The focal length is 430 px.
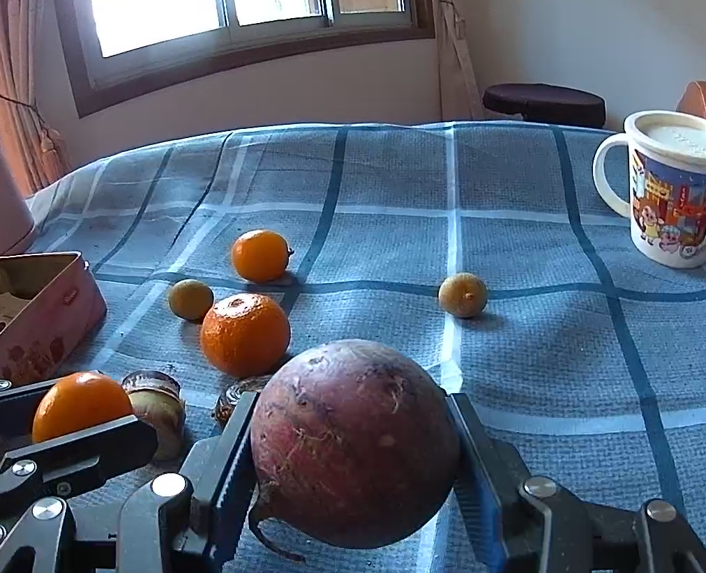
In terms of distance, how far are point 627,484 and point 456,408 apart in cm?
10.5

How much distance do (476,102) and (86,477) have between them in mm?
2463

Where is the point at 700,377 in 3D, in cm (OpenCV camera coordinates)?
(18.4, 4.8, 16.8)

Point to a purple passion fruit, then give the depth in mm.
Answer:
(355, 442), 78 mm

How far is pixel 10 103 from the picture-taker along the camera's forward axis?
2.443 ft

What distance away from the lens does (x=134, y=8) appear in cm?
103.8

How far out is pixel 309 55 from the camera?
1.518m

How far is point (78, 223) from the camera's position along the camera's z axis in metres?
0.422

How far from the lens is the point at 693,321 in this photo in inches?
7.99

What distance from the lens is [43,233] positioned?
0.435m

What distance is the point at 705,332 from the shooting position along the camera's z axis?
0.192 metres

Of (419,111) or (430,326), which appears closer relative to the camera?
(430,326)

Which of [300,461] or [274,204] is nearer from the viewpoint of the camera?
[300,461]

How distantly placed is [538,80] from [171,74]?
1.897m

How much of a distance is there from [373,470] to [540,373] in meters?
0.145

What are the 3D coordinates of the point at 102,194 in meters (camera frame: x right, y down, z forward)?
(-0.294, -0.109, 0.435)

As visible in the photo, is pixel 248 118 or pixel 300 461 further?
pixel 248 118

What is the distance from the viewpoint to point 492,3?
194.1 centimetres
